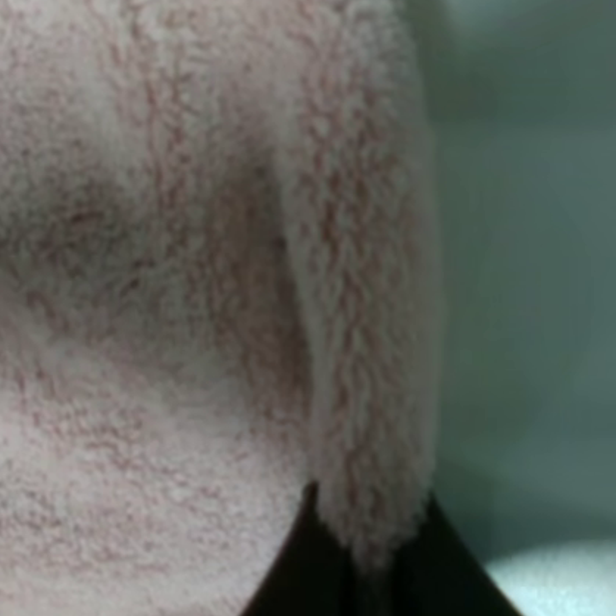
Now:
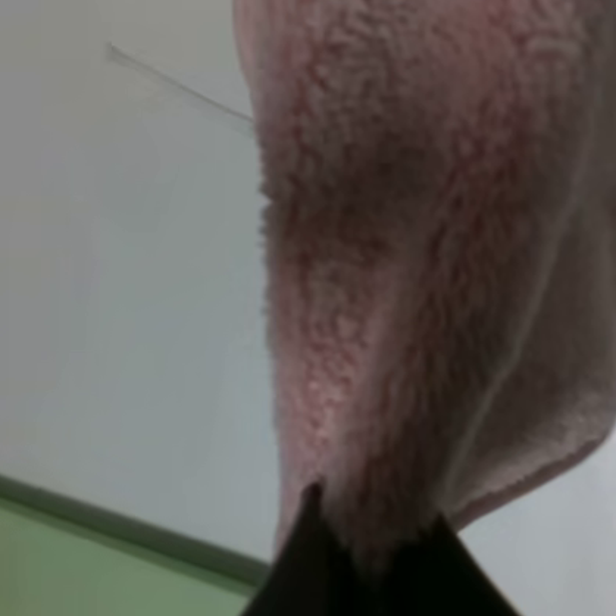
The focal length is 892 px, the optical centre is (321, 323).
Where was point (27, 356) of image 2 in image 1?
out of view
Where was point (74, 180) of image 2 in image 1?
out of view
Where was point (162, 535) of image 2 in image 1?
out of view
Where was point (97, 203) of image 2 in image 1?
out of view
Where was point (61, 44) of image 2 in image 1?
out of view
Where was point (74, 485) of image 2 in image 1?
out of view
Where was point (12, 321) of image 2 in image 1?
out of view
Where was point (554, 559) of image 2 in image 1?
out of view
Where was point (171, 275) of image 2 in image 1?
out of view
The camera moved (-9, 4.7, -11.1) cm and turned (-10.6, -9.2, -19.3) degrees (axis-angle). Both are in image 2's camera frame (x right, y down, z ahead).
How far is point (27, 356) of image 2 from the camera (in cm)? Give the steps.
Match in image 1: out of view, so can't triangulate
Depth ≈ 41.7 cm
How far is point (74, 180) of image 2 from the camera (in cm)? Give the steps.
Match in image 1: out of view, so can't triangulate
Depth ≈ 35.7 cm
